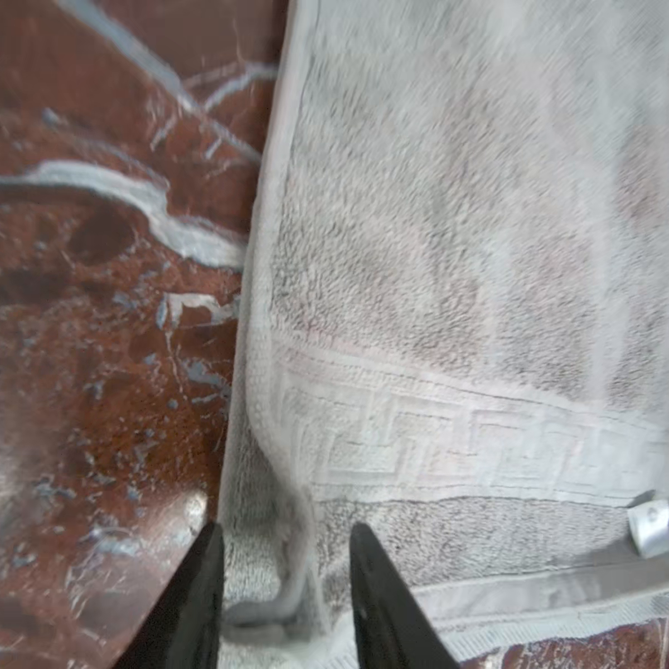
[request] Camera view: the cloth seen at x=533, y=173 left or right of the gripper?
[reply] right
[request] From the camera, how far is the cloth? (in mm)
[reply] approx. 141 millimeters
